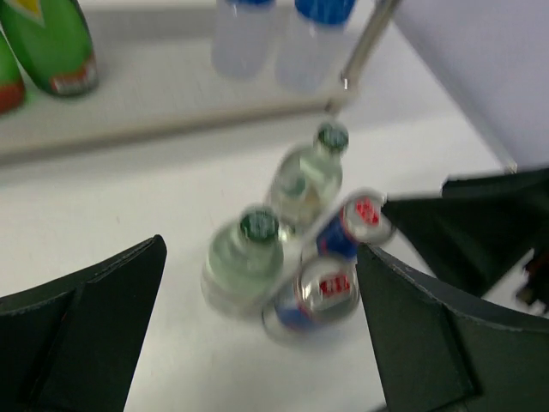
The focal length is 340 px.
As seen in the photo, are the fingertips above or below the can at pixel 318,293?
above

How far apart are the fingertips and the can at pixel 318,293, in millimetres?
117

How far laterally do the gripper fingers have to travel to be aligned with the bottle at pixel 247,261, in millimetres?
left: 14

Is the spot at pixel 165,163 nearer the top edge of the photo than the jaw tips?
yes

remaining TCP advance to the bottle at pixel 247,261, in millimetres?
47

